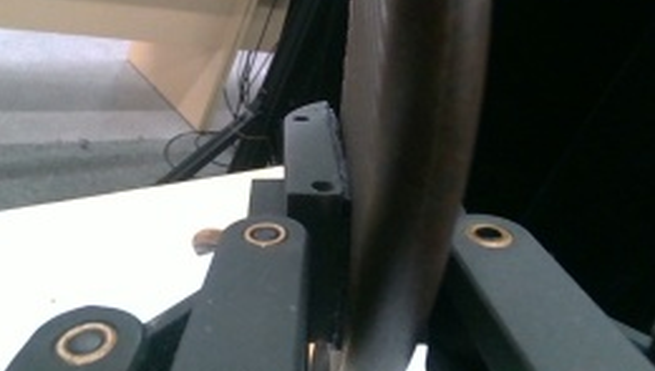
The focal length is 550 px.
The spot at (202, 160) and the spot at (66, 97): which one is nearer to the camera?
A: the spot at (202, 160)
B: the spot at (66, 97)
Answer:
A
Which of these is closer to the viewer: the spot at (127, 248) or the spot at (41, 311)?
A: the spot at (127, 248)
B: the spot at (41, 311)
Answer:
B
whats closer to the camera the spot at (190, 135) or the spot at (190, 160)
A: the spot at (190, 160)
B: the spot at (190, 135)
Answer:
A
Could you work out the distance between the spot at (202, 160) and the spot at (119, 132)?
A: 0.80 m
B: 1.63 m
C: 0.19 m
D: 0.39 m
Answer:
D
Distance from the spot at (190, 160) to the spot at (66, 97)?
A: 1.19 m
B: 0.84 m
C: 0.60 m
D: 0.42 m
Answer:
C
